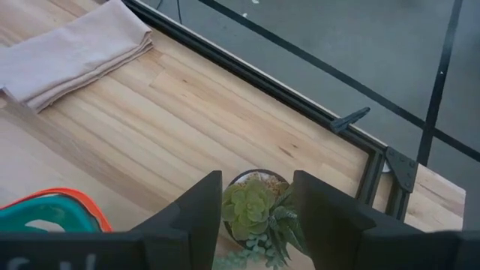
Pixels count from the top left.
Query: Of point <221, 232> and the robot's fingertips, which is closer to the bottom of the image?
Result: Point <221, 232> is nearer the bottom of the image than the robot's fingertips.
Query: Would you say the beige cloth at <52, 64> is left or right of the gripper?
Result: I'd say left.
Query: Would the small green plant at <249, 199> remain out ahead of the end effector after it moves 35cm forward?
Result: no
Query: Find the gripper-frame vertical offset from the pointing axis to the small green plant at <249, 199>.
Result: Move the gripper 12cm down.
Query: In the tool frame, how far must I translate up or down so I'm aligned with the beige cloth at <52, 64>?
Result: It's 3cm up.
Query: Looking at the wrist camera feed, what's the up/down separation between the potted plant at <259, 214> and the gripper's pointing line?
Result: Shift 13cm down to line up.
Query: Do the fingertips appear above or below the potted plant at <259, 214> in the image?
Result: The fingertips appear above the potted plant at <259, 214> in the image.
